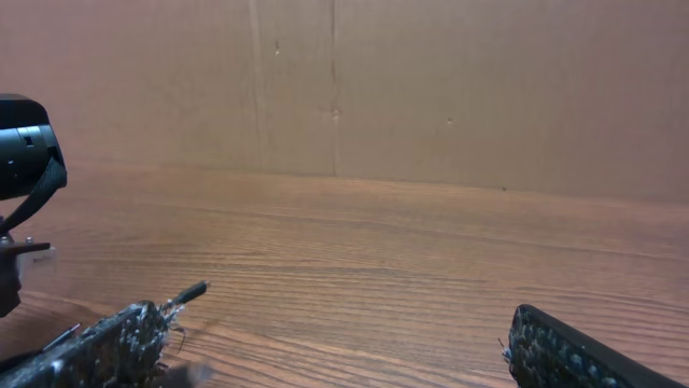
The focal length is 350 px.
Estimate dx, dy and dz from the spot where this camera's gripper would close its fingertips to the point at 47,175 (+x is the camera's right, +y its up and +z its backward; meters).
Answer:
(-0.196, 0.046, -0.137)

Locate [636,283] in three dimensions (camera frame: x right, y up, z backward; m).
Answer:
(0.317, -0.099, -0.371)

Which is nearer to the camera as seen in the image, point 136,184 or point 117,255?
point 117,255

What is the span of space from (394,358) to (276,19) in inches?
20.79

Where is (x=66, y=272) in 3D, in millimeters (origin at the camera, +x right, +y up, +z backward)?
(-329, -95, -413)

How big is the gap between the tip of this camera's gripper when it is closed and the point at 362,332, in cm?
24.7

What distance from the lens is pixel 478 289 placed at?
372mm

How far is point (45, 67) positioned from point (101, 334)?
35.19 inches

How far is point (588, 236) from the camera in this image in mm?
457

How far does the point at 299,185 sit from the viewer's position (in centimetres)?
62.0

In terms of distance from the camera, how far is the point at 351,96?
59.3cm

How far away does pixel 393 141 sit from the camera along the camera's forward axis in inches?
23.87

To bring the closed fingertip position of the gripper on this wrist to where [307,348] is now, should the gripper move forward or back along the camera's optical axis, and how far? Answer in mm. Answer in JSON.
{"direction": "forward", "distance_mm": 213}

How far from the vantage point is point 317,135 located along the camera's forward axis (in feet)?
2.079

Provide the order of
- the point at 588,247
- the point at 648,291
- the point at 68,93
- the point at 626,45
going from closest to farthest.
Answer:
1. the point at 648,291
2. the point at 588,247
3. the point at 626,45
4. the point at 68,93

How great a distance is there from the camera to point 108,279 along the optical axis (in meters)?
0.398

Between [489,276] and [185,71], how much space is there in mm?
609

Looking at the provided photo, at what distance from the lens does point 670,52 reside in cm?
47.2

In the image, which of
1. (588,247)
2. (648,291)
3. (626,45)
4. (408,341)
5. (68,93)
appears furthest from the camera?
(68,93)

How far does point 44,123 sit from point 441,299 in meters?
0.363

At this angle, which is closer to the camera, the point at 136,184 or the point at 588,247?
the point at 588,247

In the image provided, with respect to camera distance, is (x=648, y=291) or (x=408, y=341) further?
(x=648, y=291)

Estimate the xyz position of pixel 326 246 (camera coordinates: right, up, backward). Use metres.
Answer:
(-0.019, -0.069, -0.450)

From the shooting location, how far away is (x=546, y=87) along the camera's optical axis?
0.522 m

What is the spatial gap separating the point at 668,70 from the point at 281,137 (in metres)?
0.593

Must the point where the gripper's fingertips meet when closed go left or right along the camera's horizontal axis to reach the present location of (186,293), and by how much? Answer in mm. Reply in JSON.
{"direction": "left", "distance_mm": 162}

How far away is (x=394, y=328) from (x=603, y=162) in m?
0.454
